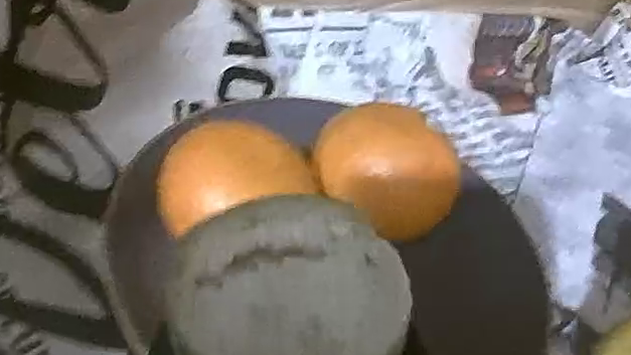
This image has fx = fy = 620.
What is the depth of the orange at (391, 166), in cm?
26.5
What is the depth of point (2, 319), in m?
0.21
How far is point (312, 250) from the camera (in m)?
0.11
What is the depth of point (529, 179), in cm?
35.6
